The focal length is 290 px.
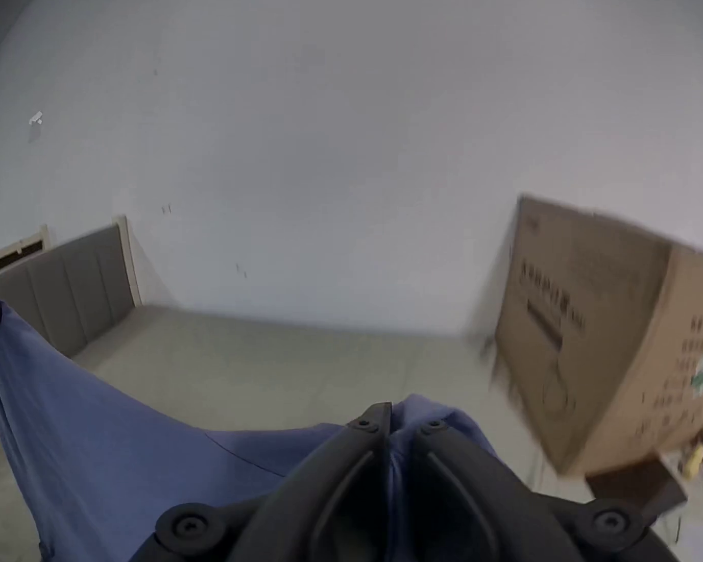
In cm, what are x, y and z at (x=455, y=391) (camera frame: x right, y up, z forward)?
(26.7, -29.2, 69.3)

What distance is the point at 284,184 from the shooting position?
2.935 ft

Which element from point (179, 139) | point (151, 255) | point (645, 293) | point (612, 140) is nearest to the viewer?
point (645, 293)

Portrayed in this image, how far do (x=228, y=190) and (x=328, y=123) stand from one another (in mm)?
409

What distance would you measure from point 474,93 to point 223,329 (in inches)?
44.05

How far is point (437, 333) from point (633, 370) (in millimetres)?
703

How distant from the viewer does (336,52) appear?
71.9 cm

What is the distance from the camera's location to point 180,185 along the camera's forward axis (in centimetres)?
95.6

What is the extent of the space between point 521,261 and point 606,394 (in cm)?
52.3

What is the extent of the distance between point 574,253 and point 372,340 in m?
0.647

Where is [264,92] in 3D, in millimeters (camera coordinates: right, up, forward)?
(-301, 602, 797)

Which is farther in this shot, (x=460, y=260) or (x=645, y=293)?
(x=460, y=260)

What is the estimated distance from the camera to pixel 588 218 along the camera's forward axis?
441mm

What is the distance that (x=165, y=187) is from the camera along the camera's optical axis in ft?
3.182

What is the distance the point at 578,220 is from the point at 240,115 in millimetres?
1020

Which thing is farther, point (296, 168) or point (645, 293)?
point (296, 168)

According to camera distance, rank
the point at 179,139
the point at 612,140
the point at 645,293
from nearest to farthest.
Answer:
1. the point at 645,293
2. the point at 612,140
3. the point at 179,139

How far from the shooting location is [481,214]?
2.693 ft

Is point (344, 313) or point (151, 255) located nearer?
point (344, 313)

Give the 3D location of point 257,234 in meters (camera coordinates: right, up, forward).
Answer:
(-0.326, 0.160, 0.969)

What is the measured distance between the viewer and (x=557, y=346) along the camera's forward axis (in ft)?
1.724

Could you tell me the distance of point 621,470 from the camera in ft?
1.157

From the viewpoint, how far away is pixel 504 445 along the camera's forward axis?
509 mm
